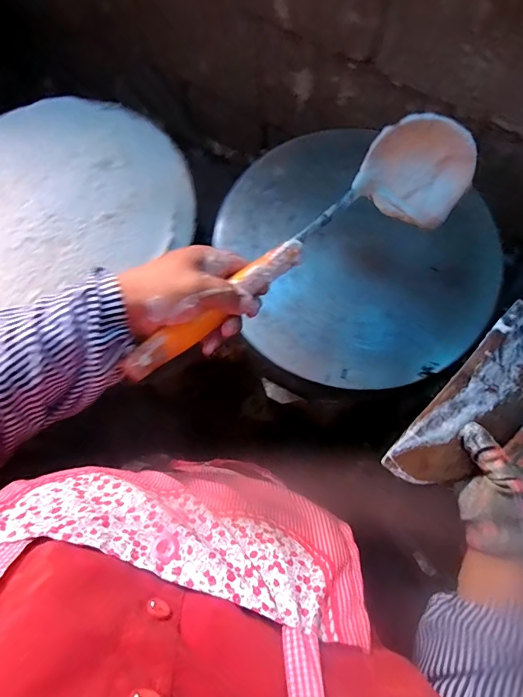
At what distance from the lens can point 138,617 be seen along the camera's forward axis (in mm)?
188

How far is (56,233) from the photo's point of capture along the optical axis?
0.53 meters

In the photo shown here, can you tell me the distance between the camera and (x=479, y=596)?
1.120ft

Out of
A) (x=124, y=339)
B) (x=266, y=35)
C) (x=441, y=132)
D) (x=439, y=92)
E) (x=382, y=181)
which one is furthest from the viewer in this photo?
(x=266, y=35)

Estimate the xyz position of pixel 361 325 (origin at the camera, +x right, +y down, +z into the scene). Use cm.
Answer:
(12.4, -2.8, 49.7)

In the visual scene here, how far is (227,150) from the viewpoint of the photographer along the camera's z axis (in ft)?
3.01

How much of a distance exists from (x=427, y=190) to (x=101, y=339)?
0.33 m

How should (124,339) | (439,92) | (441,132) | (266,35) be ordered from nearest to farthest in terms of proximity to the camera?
(124,339)
(441,132)
(439,92)
(266,35)

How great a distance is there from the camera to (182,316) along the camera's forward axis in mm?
302

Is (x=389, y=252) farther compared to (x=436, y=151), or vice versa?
(x=389, y=252)

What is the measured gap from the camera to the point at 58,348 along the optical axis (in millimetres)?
286

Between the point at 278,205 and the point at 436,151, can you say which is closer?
the point at 436,151

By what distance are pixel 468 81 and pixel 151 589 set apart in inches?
28.00

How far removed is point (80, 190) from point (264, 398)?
35.99 inches

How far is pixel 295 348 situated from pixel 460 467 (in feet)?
0.72

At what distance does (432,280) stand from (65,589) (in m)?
0.49

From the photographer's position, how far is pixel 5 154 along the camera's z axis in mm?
562

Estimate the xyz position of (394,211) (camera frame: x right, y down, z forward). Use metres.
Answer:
(0.137, -0.141, 0.413)

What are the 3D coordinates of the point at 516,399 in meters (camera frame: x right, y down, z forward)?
(0.225, 0.045, 0.353)

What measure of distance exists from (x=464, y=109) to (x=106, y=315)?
0.61 meters

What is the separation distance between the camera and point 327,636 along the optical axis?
20.9 cm

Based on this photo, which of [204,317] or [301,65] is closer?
[204,317]

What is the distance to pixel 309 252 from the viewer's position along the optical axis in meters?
0.52
